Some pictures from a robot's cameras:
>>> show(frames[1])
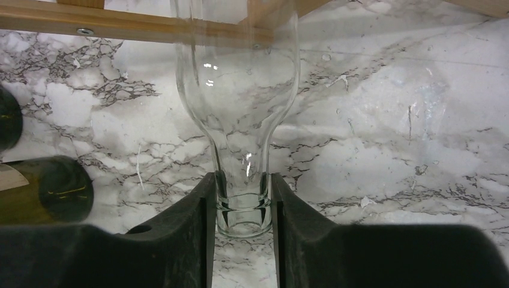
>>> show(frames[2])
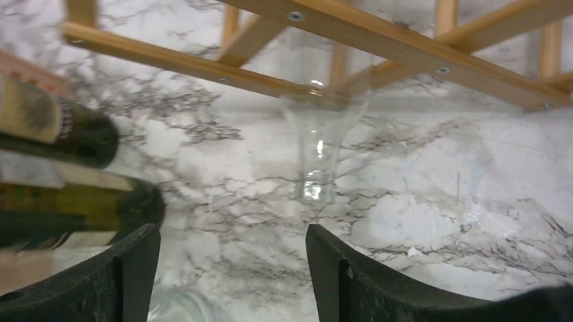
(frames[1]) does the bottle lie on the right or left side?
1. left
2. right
1
